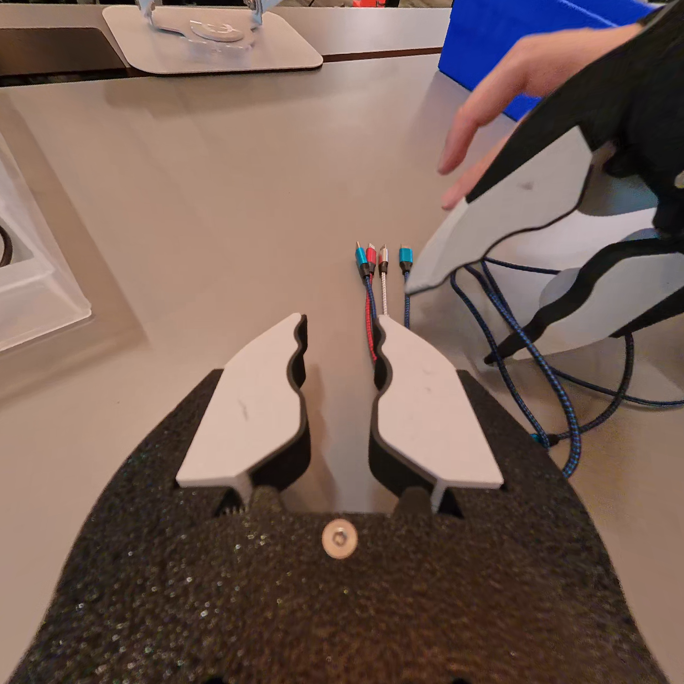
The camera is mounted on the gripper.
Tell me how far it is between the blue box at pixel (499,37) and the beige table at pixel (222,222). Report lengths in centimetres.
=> 42.0 centimetres
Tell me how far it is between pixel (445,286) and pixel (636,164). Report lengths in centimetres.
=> 12.6 centimetres
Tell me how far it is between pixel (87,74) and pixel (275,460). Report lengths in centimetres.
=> 43.4 centimetres
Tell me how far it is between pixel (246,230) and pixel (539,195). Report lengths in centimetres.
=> 18.6 centimetres
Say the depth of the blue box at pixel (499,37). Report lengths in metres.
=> 0.350 metres
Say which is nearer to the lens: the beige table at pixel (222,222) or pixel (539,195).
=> pixel (539,195)
